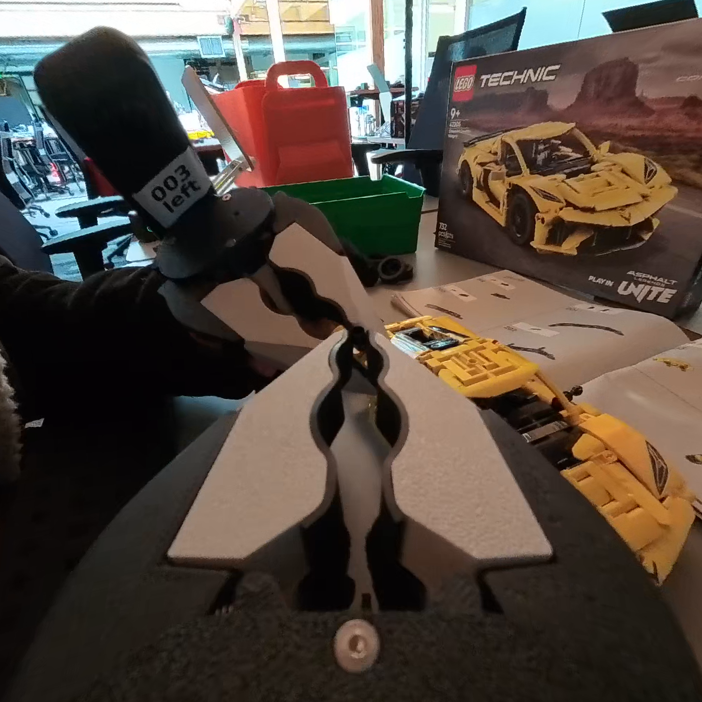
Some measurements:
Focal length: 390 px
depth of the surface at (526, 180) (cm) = 52.7
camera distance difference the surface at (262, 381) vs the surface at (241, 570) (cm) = 26.6
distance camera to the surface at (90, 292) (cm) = 31.9
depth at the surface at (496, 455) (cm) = 8.0
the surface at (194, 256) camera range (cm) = 21.2
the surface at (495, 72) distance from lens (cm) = 53.2
